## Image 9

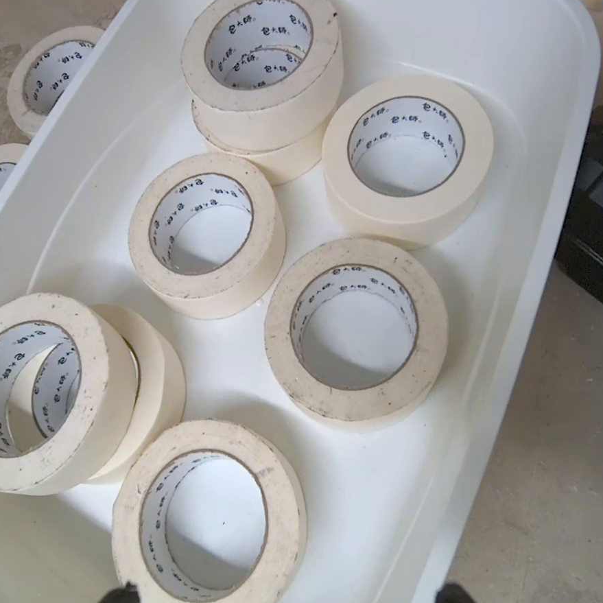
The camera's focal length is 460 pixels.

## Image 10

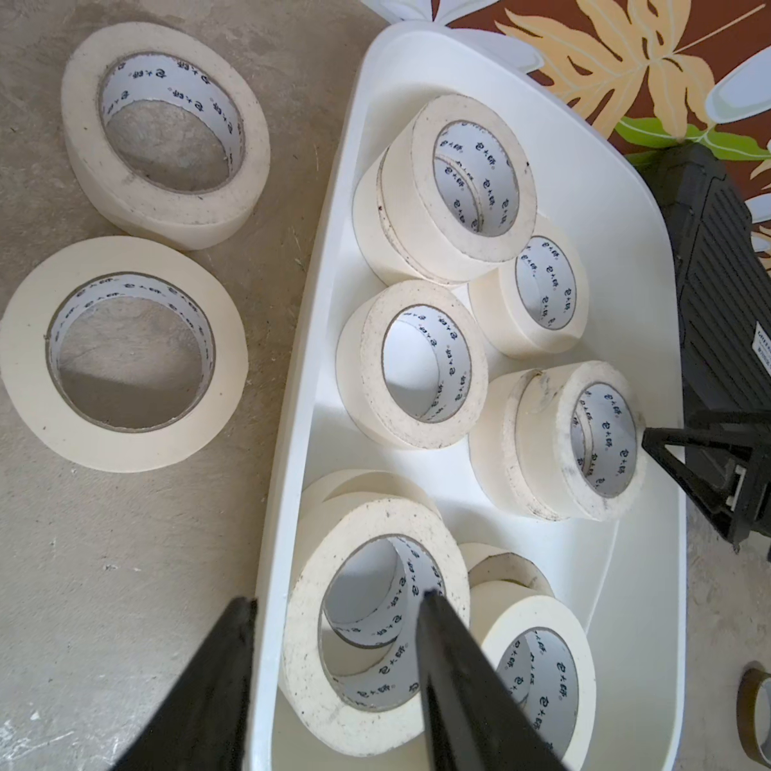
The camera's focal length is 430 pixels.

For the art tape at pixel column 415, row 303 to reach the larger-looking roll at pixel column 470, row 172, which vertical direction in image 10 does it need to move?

Up

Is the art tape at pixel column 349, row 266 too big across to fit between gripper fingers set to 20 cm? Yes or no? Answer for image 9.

No

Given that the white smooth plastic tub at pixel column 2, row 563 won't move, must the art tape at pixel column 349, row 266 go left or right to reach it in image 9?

Left

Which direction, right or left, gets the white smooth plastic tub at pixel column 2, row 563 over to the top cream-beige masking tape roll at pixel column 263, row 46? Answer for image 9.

Right

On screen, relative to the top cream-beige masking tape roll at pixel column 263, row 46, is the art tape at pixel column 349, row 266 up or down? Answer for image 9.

Down

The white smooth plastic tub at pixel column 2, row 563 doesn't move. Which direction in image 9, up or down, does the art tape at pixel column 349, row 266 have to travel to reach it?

Down

